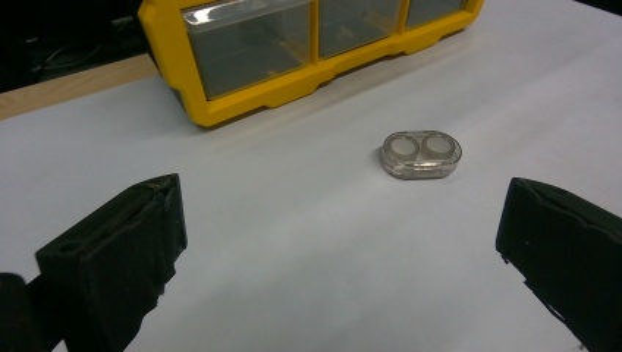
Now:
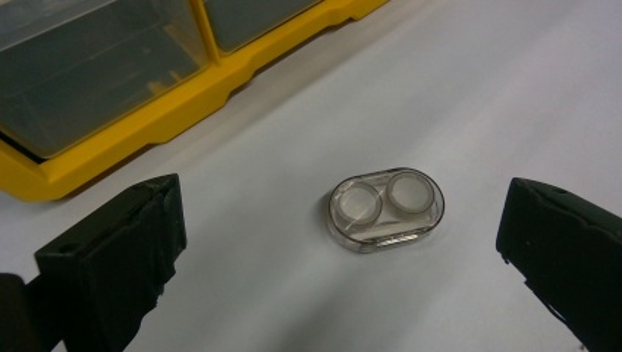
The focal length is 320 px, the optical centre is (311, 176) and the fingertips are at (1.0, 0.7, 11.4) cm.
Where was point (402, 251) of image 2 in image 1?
[431, 182]
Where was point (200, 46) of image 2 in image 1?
[307, 51]
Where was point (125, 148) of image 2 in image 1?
[250, 104]
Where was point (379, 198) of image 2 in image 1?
[417, 145]
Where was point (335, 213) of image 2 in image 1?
[385, 151]
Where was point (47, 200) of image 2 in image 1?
[203, 126]
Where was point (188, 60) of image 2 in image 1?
[295, 60]
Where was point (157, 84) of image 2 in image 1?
[274, 71]
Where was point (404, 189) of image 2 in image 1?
[434, 142]
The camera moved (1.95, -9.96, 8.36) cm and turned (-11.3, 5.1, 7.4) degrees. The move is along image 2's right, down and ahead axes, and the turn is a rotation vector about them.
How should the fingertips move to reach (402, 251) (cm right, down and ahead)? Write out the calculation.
Same point in image 1: (431, 182)
Lens distortion: small
Without the rotation = (431, 182) rotated by (11.3, -5.1, -7.4) degrees = (397, 105)
Shift in y = 105 − 251 = -146 px
Pixels from centre = 105 − 176 = -71 px
Depth = (focal length × move down − pixels from centre × move ahead) ÷ shift = (320 × (-9.96) − (-71) × 8.36) ÷ (-146) = (-3187.2 − (-593.56)) ÷ (-146) = -2593.64 ÷ (-146) = 17.8 cm
Right of the camera = (x − centre x) × depth ÷ focal length = (402 − 311) × 17.8 ÷ 320 = 5.1 cm
Down from the camera = (y − centre y) × depth ÷ focal length = (251 − 176) × 17.8 ÷ 320 = 4.2 cm
From the fingertips = (right, down, depth) − fingertips = (5.1, 4.2, 17.8) − (1.0, 0.7, 11.4) = (4.1, 3.5, 6.4) cm
If I closed now, would that point be between the fingertips? no
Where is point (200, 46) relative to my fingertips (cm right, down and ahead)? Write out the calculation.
Same point in image 1: (307, 51)
Lens distortion: small
Without the rotation = (307, 51) rotated by (11.3, -5.1, -7.4) degrees = (254, -26)
Shift in y = -26 − 46 = -72 px
Pixels from centre = -26 − 176 = -202 px
Depth = (focal length × move down − pixels from centre × move ahead) ÷ shift = (320 × (-9.96) − (-202) × 8.36) ÷ (-72) = (-3187.2 − (-1688.72)) ÷ (-72) = -1498.48 ÷ (-72) = 20.8 cm
Right of the camera = (x − centre x) × depth ÷ focal length = (200 − 311) × 20.8 ÷ 320 = -7.2 cm
Down from the camera = (y − centre y) × depth ÷ focal length = (46 − 176) × 20.8 ÷ 320 = -8.4 cm
From the fingertips = (right, down, depth) − fingertips = (-7.2, -8.4, 20.8) − (1.0, 0.7, 11.4) = (-8.2, -9.1, 9.4) cm
If I closed now, would that point be between the fingertips? no
